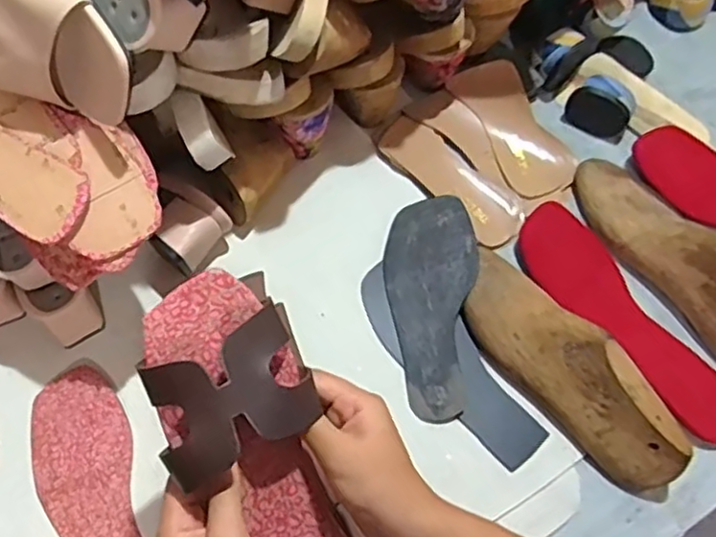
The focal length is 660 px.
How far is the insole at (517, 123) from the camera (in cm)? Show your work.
Endpoints: (472, 66), (559, 195)
Physical span ≈ 15.6 cm
Span in pixels = √((559 − 472)² + (195 − 66)²) = 156 px
Depth = focal length × physical span ÷ span in pixels = 660 × 15.6 ÷ 156 = 66.0 cm
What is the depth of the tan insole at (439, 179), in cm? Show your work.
Endpoints: (389, 126), (516, 236)
Physical span ≈ 16.6 cm
Span in pixels = √((516 − 389)² + (236 − 126)²) = 168 px
Depth = focal length × physical span ÷ span in pixels = 660 × 16.6 ÷ 168 = 65.2 cm
